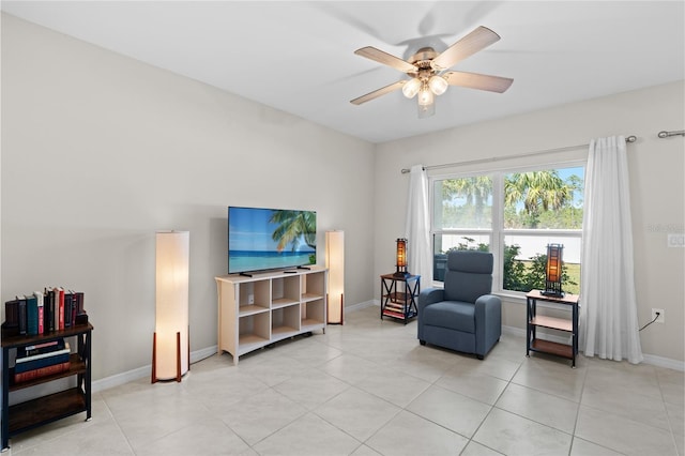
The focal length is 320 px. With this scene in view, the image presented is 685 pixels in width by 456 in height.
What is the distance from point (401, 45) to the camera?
243 centimetres

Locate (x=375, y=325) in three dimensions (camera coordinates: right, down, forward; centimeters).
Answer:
(43, 129, 420)

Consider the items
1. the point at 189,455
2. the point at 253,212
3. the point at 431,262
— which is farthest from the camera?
the point at 431,262

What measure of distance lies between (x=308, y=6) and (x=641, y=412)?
3.58m

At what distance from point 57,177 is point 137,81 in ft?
3.29

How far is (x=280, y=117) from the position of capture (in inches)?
150

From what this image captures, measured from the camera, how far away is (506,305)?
398 cm

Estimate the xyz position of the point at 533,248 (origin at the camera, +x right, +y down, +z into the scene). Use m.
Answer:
(2.34, 0.26, 3.91)

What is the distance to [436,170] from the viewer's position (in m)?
4.63

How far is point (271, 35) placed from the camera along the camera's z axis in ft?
7.65

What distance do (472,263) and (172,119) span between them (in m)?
3.44

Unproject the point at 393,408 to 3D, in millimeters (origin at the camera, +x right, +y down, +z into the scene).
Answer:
(365, 1293, 2291)

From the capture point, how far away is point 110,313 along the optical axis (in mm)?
2553

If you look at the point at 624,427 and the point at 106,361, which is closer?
the point at 624,427

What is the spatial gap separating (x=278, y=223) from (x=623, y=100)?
149 inches

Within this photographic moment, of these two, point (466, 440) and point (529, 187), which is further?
point (529, 187)

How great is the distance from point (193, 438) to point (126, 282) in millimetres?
1381

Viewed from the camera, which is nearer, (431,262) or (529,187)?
(529,187)

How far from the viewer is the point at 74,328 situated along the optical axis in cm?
212

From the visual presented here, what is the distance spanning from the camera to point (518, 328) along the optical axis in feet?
12.8

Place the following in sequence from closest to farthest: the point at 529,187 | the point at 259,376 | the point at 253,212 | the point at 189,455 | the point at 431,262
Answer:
1. the point at 189,455
2. the point at 259,376
3. the point at 253,212
4. the point at 529,187
5. the point at 431,262

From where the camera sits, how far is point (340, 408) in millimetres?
2289

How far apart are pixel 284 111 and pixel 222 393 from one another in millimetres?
3019
